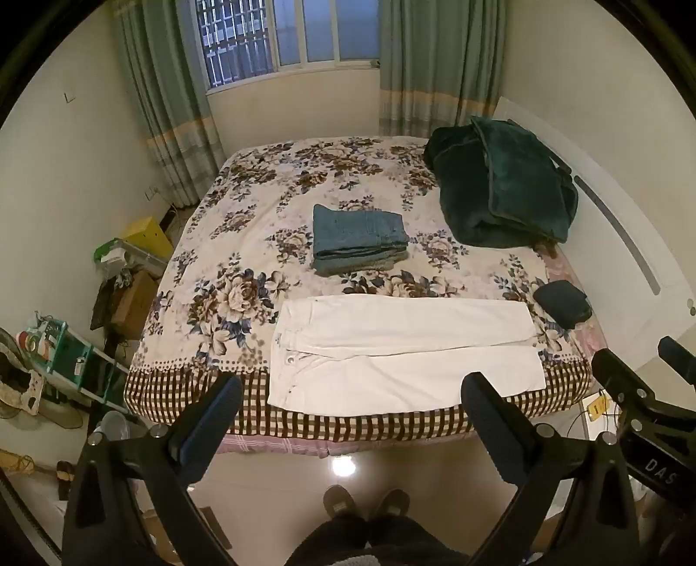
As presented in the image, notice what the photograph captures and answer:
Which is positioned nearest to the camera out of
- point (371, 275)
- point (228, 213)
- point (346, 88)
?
point (371, 275)

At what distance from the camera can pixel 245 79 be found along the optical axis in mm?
1379

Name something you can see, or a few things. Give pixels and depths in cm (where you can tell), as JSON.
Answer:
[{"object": "floral bed", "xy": [244, 243], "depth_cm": 103.3}, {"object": "dark green blanket", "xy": [500, 191], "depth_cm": 82.5}, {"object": "white headboard", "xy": [630, 243]}]

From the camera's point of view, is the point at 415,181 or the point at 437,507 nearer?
the point at 437,507

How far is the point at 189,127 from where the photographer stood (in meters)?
1.431

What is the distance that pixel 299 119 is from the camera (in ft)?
5.380

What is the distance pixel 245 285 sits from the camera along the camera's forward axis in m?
0.910

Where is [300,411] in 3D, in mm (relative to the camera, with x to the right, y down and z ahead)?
(-136, 306, 649)

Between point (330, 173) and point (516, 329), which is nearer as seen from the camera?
point (516, 329)

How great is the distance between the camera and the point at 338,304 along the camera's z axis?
852mm

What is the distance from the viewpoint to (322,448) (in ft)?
2.106

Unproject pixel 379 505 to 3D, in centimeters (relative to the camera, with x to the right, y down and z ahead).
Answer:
(11.3, 85.4, 83.9)

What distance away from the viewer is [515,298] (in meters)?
0.841

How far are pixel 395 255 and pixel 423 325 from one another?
0.859 ft

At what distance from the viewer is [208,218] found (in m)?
1.175

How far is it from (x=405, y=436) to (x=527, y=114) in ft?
6.016

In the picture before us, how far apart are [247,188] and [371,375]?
3.800 ft

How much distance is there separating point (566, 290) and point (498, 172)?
0.556 m
